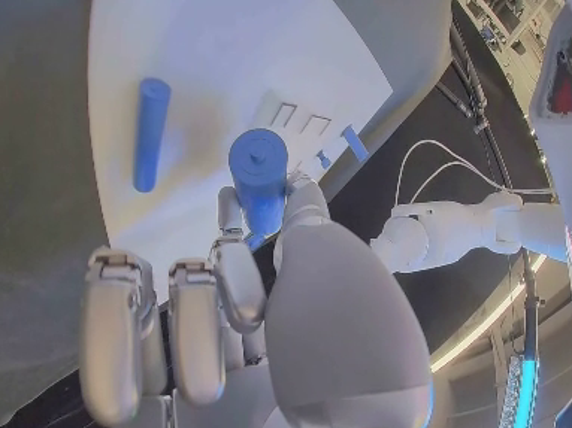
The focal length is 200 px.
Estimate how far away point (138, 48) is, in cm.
5.4
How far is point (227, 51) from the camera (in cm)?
8.3
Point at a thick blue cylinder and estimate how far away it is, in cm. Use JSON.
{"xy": [156, 94], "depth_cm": 6.7}
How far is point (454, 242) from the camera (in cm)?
31.5
